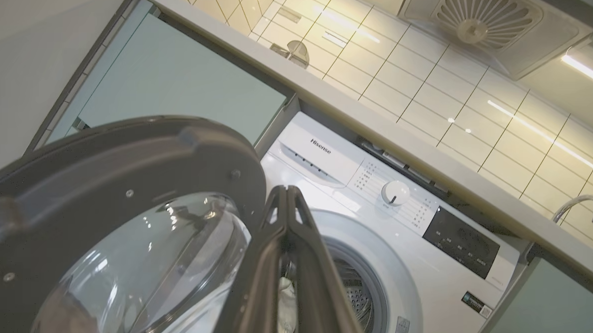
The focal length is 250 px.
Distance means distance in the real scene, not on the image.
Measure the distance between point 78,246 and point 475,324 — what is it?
0.650m

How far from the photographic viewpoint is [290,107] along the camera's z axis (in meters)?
0.601

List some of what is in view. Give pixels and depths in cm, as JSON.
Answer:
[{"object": "grey countertop", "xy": [367, 119], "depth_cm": 51.5}]

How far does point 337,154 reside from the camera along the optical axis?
555 millimetres

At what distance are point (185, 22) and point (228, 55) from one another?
165 mm

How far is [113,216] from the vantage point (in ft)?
0.651

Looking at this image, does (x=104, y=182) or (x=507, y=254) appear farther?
(x=507, y=254)

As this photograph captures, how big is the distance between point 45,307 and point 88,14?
774 mm

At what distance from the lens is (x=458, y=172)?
480mm

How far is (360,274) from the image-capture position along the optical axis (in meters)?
0.531

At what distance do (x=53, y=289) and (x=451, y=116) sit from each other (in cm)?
126.9

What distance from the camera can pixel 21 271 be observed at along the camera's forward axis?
15.2 centimetres

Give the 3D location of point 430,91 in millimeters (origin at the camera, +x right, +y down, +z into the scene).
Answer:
(592, -329, 1080)

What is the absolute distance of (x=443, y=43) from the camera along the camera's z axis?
3.605 ft

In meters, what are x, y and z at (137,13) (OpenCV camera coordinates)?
(-0.465, -0.451, 0.669)

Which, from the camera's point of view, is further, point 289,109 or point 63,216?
point 289,109

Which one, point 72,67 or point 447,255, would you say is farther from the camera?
point 72,67

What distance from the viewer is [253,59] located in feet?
1.967
